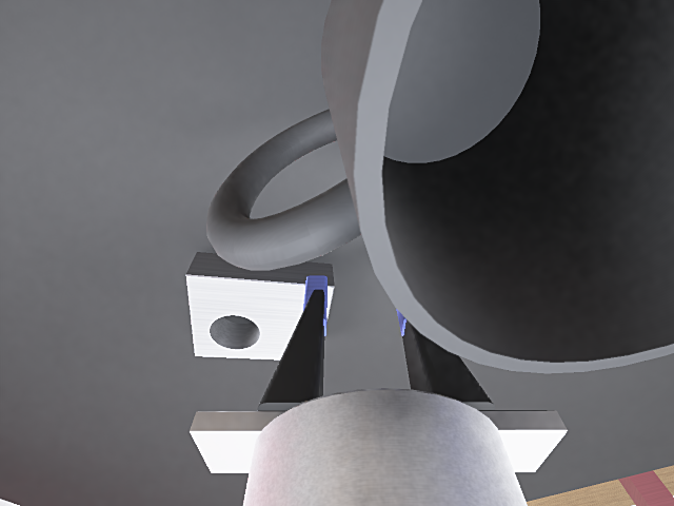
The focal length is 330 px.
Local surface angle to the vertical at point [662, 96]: 0°
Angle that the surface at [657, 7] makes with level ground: 90°
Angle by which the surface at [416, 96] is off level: 0°
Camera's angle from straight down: 35°
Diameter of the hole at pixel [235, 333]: 2.5 cm
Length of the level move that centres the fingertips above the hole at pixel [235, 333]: 7.1 cm
